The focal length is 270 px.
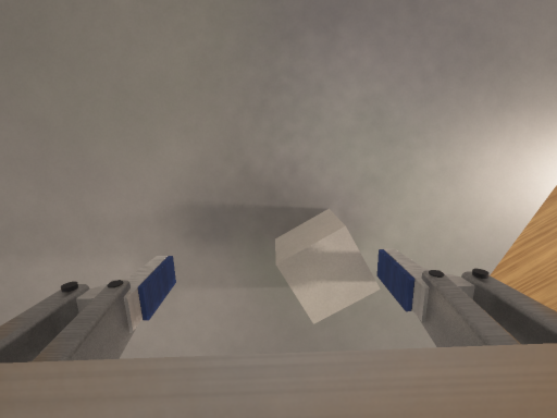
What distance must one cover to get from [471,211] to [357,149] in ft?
0.242

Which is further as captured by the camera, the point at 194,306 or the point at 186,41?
the point at 194,306

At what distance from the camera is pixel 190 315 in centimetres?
15.7

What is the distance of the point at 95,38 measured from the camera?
12.4 centimetres

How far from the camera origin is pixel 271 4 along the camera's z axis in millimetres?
123

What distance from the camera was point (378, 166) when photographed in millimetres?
140

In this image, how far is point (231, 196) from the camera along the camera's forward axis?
14.2cm

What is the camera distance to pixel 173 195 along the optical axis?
5.55 inches

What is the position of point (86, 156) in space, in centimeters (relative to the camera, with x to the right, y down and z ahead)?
(-9.8, -2.7, 13.6)

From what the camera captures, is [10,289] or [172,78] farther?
[10,289]

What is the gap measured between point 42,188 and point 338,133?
0.515 feet

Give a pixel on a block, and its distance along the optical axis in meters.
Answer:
(323, 266), 0.115 meters

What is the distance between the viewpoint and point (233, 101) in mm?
132

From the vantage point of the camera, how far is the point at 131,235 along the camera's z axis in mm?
145

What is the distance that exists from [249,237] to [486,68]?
147mm

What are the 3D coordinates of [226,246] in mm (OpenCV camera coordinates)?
(-29, 21, 148)

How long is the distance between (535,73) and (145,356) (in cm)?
26.4
